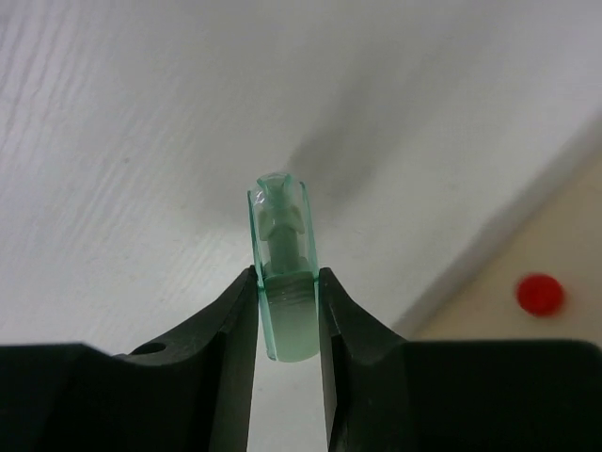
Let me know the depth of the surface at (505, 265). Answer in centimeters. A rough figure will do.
19cm.
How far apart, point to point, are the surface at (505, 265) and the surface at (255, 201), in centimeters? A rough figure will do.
14cm.
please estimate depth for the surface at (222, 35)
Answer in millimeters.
137mm.
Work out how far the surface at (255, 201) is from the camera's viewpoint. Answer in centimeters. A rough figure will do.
14cm.
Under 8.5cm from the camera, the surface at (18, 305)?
No.
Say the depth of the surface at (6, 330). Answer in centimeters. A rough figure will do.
17cm.
